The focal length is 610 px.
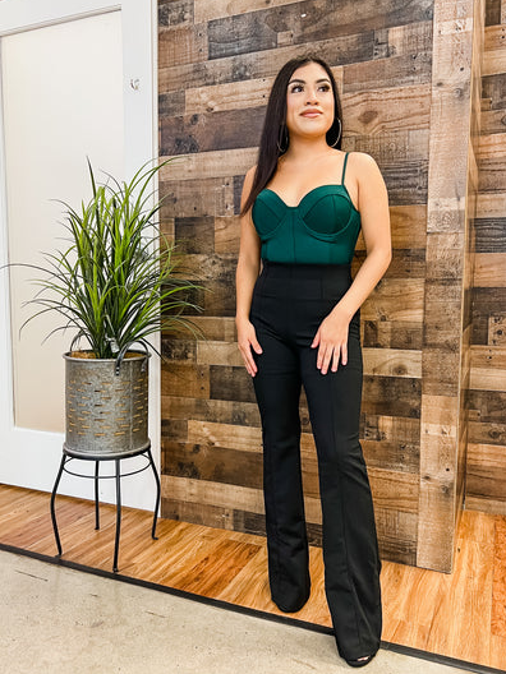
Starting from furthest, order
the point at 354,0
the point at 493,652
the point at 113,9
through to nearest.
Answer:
the point at 113,9 → the point at 354,0 → the point at 493,652

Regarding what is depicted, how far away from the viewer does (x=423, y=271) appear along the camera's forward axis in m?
2.03

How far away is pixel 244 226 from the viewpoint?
6.41ft

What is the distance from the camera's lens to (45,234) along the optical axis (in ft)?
8.72

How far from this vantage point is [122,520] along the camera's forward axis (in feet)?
8.21

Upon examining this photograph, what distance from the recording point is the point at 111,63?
244 cm

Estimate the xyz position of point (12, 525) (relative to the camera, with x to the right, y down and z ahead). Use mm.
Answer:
(-961, 752, 2446)

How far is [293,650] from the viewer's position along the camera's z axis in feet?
5.49

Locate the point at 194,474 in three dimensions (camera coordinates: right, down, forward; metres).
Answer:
(-0.23, 0.55, 2.45)

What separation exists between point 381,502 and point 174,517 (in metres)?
0.86

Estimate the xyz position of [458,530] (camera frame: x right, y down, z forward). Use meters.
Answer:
(0.80, 0.75, 2.40)

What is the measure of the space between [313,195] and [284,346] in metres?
0.44

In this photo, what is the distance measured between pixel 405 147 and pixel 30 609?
1.87m

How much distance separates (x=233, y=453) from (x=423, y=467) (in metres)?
0.71

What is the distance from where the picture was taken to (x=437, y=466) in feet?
6.79

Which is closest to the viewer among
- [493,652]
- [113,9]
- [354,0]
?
[493,652]

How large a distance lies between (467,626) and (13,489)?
6.61 feet

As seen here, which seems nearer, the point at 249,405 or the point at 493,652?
the point at 493,652

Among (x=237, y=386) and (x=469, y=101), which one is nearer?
(x=469, y=101)

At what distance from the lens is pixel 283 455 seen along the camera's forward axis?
185 centimetres

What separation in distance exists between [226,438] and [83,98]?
59.0 inches

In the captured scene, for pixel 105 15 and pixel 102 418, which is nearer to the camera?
pixel 102 418

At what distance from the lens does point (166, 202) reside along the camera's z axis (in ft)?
7.89
